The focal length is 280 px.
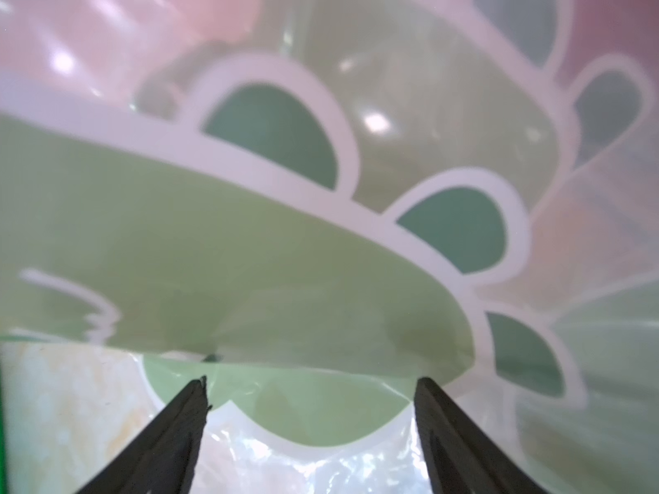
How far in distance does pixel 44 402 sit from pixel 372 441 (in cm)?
28.2

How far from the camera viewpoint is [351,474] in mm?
164

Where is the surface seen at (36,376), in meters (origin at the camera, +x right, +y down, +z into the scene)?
(-0.260, 0.107, 0.224)

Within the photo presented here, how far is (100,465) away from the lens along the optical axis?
20.8cm

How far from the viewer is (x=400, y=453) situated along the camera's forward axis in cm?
15.8

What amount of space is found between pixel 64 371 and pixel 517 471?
0.31m

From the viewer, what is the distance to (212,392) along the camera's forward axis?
0.18m

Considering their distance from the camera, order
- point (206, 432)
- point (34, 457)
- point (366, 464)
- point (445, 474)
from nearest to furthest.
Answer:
point (445, 474)
point (366, 464)
point (206, 432)
point (34, 457)

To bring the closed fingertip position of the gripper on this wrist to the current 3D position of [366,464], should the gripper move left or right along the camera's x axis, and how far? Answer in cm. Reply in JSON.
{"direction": "right", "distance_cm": 2.8}

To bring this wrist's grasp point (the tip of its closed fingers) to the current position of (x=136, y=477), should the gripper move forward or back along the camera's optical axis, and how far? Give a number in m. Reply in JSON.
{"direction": "back", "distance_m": 0.039}

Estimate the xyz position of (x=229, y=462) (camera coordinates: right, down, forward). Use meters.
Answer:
(-0.068, 0.135, 0.182)

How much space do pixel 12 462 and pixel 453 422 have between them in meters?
0.39

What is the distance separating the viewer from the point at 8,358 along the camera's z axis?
0.761 ft

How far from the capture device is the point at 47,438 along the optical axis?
0.22 metres

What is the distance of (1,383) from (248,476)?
261 mm

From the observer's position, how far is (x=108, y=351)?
205 mm

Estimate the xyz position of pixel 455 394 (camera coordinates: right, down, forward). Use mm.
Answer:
(65, 73, 155)

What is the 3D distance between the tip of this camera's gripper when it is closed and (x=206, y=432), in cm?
13.7

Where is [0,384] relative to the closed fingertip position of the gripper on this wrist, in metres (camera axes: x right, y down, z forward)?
(-0.302, 0.072, 0.139)

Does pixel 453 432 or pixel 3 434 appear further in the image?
pixel 3 434

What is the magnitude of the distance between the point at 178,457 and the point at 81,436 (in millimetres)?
229

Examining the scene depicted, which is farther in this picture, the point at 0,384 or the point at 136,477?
the point at 0,384

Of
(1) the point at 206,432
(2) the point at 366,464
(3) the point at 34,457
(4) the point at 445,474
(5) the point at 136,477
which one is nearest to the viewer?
(5) the point at 136,477

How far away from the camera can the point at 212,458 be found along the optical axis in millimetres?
185

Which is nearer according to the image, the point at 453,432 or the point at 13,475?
the point at 453,432

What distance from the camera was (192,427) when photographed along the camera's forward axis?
83mm

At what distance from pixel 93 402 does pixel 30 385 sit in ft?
0.26
